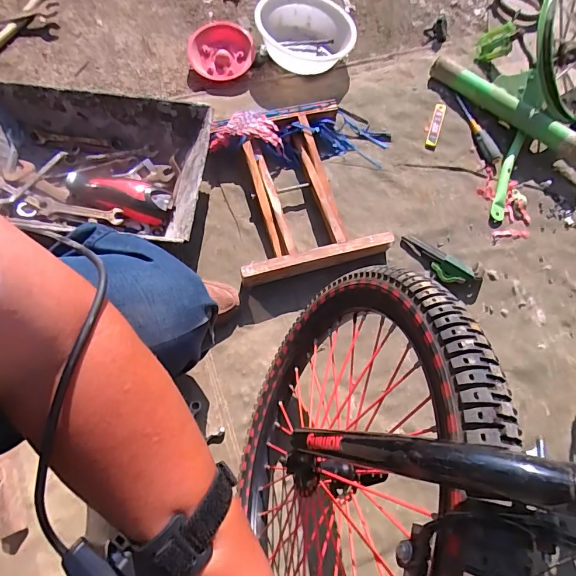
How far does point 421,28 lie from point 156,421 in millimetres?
1197

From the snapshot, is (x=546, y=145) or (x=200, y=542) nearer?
(x=200, y=542)

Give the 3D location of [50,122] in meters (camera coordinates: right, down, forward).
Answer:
(-0.519, -0.362, 0.871)

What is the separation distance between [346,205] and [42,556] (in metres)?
0.838

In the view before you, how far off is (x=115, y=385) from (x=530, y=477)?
9.64 inches

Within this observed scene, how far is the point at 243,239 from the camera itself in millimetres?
853

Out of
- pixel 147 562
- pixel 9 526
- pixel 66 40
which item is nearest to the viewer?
pixel 147 562

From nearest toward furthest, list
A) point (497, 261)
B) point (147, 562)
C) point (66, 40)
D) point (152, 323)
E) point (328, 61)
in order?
point (147, 562) < point (152, 323) < point (497, 261) < point (328, 61) < point (66, 40)

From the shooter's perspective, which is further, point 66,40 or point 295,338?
point 66,40

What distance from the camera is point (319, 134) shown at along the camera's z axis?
89.7cm

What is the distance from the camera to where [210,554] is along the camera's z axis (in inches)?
9.96

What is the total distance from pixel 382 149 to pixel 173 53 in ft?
2.020

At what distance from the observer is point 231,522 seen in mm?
268

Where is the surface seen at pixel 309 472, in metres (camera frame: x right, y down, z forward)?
(0.024, 0.210, 0.453)

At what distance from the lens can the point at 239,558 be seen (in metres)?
0.263

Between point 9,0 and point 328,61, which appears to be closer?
point 328,61

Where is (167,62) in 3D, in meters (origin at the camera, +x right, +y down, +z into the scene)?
(-0.318, -0.596, 1.051)

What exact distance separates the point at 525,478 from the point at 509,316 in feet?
2.159

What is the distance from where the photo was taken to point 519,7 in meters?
1.049

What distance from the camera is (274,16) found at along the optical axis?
38.88 inches

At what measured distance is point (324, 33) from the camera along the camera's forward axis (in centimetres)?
101.7

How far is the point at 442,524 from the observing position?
26.6cm

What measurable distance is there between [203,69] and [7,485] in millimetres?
972
